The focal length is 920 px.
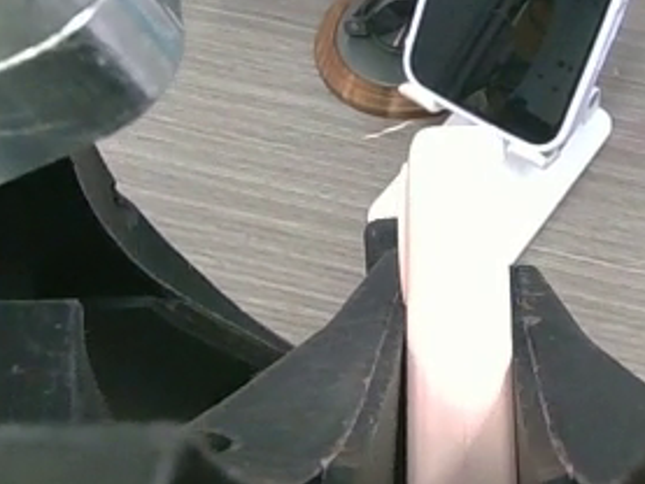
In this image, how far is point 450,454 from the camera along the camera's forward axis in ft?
0.329

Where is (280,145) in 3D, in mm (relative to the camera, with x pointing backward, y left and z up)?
(-430, 18, 45)

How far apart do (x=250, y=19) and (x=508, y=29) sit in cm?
18.4

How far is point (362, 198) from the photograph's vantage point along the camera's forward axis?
408 millimetres

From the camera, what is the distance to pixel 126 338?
0.158 meters

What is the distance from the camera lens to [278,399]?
9.0 centimetres

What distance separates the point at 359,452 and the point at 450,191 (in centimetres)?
4.4

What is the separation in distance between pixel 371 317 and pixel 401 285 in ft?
0.044

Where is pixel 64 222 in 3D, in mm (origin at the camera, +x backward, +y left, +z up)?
(-144, 38, 3)

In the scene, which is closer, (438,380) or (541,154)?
(438,380)

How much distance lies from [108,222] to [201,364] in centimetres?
3.5

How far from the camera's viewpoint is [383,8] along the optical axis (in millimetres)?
427

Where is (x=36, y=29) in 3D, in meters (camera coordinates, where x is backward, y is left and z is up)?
(-0.063, 0.019, 0.014)

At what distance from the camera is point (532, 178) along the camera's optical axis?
38.7 centimetres

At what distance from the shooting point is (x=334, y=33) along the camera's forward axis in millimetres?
449

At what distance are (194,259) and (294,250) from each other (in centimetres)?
4.3

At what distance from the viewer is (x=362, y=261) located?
0.392 meters

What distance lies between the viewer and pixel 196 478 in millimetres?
42

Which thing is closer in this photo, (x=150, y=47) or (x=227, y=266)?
(x=150, y=47)

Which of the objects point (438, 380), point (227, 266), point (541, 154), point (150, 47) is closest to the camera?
point (150, 47)

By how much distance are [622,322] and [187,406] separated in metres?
0.234

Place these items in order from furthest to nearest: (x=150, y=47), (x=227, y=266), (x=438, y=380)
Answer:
(x=227, y=266) > (x=438, y=380) > (x=150, y=47)

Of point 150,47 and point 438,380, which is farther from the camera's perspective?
point 438,380
